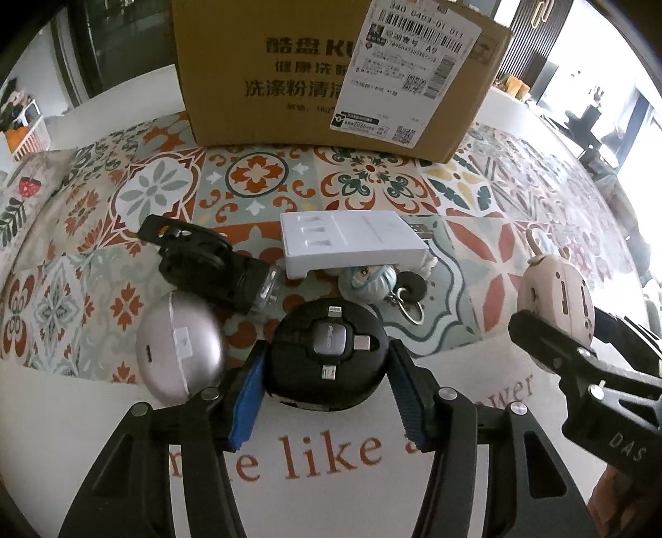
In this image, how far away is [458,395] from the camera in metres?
0.072

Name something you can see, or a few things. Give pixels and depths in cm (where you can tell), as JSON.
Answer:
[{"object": "silver round case", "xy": [180, 353], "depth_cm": 9.6}, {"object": "patterned mat", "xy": [467, 194], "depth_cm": 20.2}, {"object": "black clamp-like gadget", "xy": [202, 264]}, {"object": "small figure keyring", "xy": [372, 281]}, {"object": "cardboard box", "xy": [331, 70], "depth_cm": 12.8}, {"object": "round black cable reel", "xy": [327, 356]}]

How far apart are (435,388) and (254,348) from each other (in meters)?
0.076

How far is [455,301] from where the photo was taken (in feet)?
0.511

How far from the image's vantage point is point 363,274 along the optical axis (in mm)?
129

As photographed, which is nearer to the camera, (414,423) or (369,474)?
(414,423)

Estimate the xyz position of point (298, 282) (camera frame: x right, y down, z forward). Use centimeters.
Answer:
(-1.7, 0.1, 14.8)

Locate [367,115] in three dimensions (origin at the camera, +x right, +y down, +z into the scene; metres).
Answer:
(0.030, -0.127, 0.163)

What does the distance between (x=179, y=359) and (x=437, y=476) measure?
0.107 m

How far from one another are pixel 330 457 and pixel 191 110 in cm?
25.3

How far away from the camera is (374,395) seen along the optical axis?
0.418ft

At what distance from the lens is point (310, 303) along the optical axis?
0.116 meters

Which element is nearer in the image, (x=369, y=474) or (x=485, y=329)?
(x=369, y=474)

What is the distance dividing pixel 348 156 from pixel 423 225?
88 mm

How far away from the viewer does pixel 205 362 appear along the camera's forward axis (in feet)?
0.320

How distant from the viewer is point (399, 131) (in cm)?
17.6

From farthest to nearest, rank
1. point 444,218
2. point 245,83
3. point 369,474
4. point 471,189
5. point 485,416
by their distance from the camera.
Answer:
point 471,189 > point 444,218 > point 245,83 > point 369,474 > point 485,416

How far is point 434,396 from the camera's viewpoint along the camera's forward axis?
0.246 feet
